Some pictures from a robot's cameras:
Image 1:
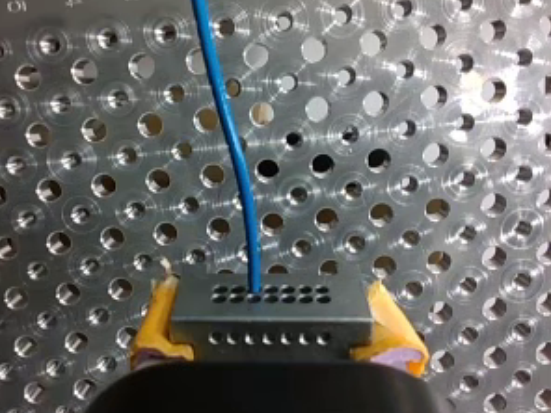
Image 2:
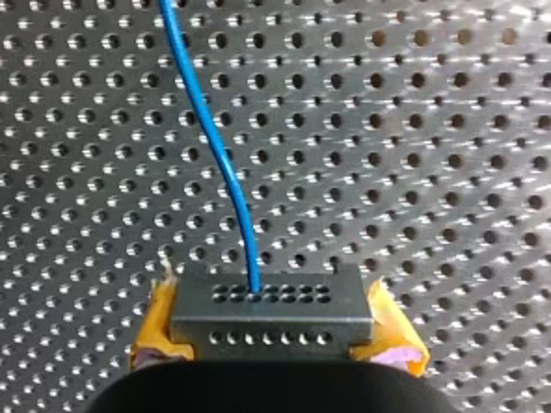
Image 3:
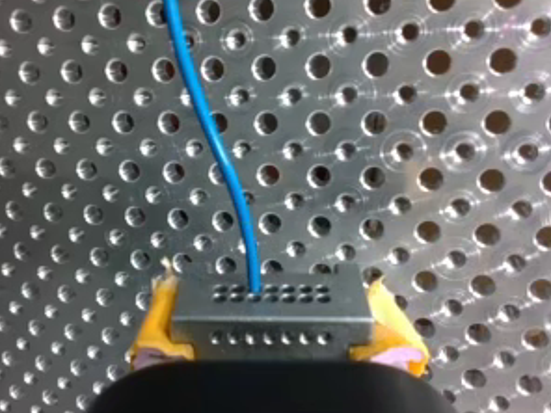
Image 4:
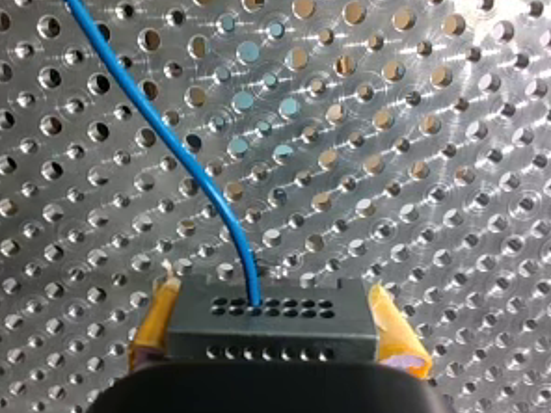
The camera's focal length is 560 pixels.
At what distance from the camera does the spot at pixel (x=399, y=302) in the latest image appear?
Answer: 10.7 inches
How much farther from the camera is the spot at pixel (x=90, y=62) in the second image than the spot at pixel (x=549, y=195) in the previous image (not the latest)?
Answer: 4.5 inches
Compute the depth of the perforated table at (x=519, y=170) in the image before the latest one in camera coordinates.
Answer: 7.7 inches
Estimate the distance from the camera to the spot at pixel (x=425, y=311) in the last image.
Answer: 10.7 inches
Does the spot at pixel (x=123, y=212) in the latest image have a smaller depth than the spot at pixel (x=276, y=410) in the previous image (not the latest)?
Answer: nope
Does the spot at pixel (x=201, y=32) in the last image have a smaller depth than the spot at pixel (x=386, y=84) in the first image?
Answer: nope
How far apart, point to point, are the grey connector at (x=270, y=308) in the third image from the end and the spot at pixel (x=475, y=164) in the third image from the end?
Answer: 7.8 inches
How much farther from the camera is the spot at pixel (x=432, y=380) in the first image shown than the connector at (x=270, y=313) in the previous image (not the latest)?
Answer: 3.8 inches
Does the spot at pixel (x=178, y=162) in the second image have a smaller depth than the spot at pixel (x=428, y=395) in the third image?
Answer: nope
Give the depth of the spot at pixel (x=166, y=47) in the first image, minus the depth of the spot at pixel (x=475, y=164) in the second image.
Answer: -3.7 inches
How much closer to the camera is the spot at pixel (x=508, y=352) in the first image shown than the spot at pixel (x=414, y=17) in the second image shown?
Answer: 2.2 inches
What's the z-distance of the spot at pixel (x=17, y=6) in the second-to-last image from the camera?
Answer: 8.8 inches
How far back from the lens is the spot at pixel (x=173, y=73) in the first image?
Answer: 7.7 inches
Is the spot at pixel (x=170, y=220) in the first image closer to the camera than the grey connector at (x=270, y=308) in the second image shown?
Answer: nope
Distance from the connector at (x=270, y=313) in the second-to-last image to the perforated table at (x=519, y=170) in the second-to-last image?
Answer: 4.6 inches
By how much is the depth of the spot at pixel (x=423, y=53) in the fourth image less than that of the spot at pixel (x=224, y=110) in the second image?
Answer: 2.7 inches
